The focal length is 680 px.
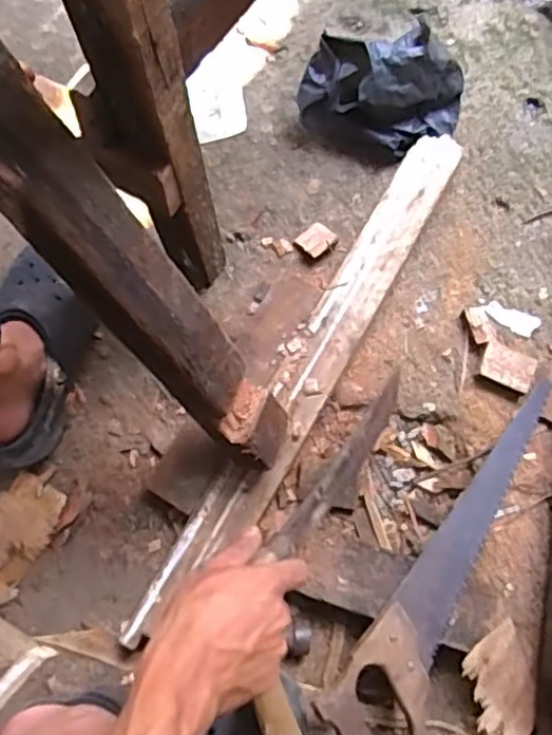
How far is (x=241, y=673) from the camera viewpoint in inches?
17.85

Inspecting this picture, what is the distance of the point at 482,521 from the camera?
67.8 centimetres

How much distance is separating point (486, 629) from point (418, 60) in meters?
0.601

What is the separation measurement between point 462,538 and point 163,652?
1.138ft

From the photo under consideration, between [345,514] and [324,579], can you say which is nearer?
[324,579]

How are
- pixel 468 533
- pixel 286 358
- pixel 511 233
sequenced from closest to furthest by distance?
pixel 468 533
pixel 286 358
pixel 511 233

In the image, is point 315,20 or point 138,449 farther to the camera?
point 315,20

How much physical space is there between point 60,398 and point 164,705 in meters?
0.395

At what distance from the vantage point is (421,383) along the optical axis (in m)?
0.766

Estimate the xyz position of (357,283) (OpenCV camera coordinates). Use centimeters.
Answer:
(9.1, -9.5, 76.0)

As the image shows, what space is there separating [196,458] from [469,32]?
0.686 meters

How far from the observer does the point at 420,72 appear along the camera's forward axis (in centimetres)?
76.1

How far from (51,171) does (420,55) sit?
49.4 centimetres

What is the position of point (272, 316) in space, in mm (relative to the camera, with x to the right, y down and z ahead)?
(-3, -58, 751)

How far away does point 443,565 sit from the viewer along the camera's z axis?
0.656m

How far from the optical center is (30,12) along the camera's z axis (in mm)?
904

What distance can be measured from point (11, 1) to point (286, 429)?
70.4 centimetres

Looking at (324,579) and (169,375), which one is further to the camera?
(324,579)

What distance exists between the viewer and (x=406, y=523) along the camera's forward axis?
73.6cm

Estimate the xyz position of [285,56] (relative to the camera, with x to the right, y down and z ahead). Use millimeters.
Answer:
(13, -424, 894)

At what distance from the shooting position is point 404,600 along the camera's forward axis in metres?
0.641

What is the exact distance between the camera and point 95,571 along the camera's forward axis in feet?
2.412

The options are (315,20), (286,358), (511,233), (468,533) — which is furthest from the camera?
(315,20)
